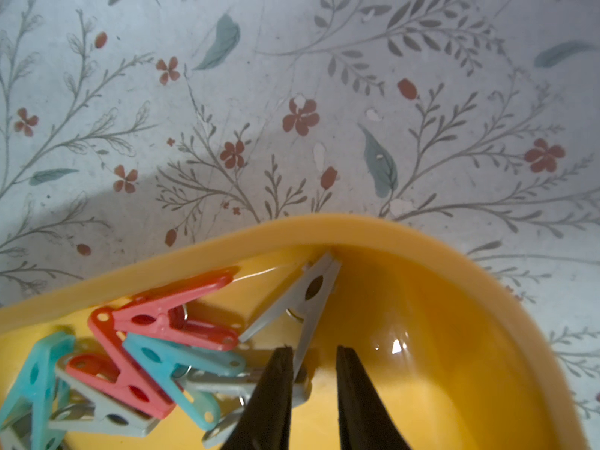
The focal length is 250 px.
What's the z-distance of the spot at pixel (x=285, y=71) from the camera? Estimated at 12 centimetres.
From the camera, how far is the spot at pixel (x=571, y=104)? Maybe 10 centimetres.
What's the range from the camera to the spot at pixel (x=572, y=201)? 10 centimetres, roughly.
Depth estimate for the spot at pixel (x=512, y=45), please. Approximately 10 centimetres.
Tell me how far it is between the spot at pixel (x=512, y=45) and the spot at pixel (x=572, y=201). approx 7 centimetres
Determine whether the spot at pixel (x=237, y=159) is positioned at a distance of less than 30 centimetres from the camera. yes
